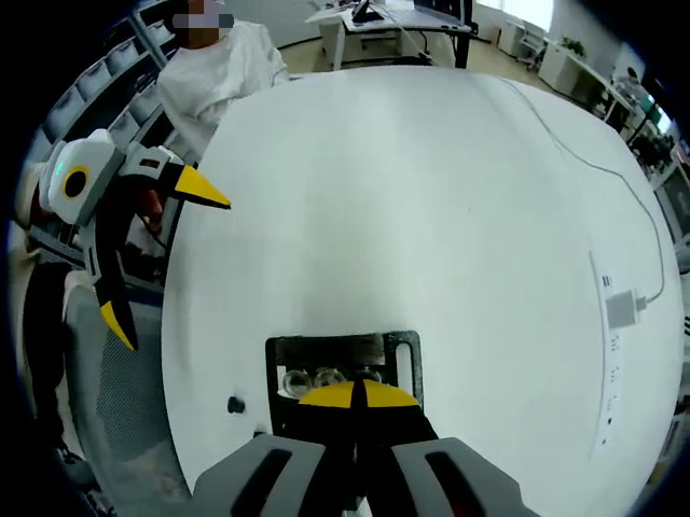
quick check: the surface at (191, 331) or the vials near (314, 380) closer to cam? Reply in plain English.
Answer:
The vials near (314, 380) is the nearer one.
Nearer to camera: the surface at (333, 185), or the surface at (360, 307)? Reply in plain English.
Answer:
The surface at (360, 307), it seems.
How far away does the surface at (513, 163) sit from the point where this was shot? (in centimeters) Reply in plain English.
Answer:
About 22.3 centimeters.
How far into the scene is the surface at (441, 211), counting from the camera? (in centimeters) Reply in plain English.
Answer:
Approximately 21.4 centimeters.
